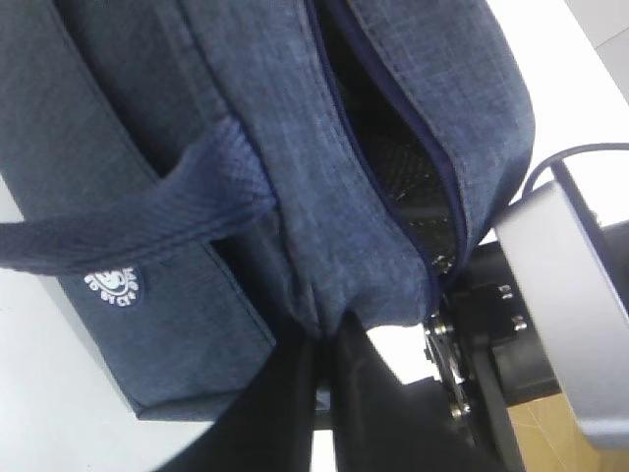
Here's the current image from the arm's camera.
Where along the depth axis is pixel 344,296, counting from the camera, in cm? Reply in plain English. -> The distance from the camera to pixel 344,296 is 10.6 centimeters.
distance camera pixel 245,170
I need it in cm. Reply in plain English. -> From the lens, pixel 245,170 is about 9.3 centimeters away.
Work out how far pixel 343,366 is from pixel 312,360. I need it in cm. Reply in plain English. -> Pixel 343,366 and pixel 312,360 sit about 0.9 centimeters from each other.
